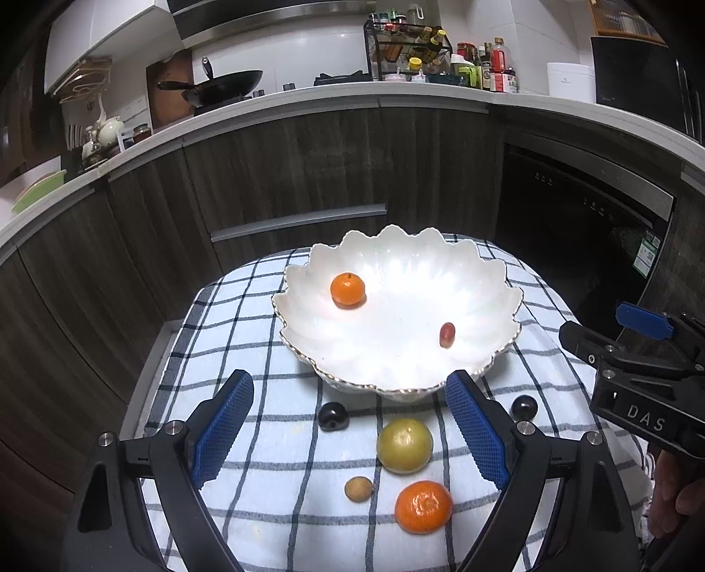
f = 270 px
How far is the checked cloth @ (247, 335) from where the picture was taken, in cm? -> About 34.3 cm
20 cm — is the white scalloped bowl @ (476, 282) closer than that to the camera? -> No
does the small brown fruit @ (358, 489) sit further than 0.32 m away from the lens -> No
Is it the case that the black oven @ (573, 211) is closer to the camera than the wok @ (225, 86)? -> Yes
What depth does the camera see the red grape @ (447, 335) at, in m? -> About 0.288 m
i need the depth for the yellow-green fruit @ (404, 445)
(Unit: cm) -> About 18.1 cm
